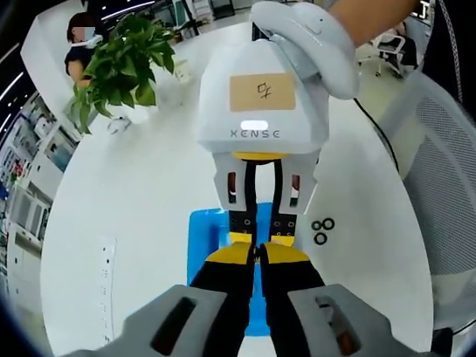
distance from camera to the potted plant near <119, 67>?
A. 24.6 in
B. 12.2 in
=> B.
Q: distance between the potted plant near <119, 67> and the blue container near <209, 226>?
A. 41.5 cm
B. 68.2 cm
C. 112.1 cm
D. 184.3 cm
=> A.
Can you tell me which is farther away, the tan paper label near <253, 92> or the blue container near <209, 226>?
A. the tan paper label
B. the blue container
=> B.
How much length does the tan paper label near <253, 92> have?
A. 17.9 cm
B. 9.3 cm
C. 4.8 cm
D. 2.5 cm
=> D.
